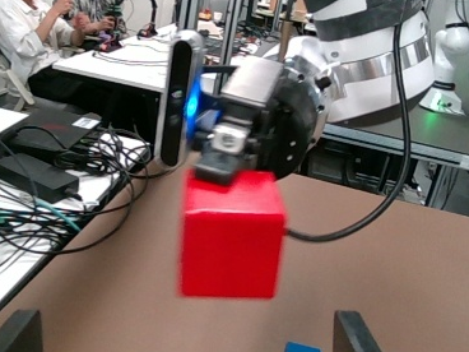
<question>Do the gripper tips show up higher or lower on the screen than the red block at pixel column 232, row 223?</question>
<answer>lower</answer>
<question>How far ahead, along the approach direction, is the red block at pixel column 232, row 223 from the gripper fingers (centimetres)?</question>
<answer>17.5 cm</answer>
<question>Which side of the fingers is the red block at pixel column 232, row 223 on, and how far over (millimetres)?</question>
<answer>right by 18 mm</answer>
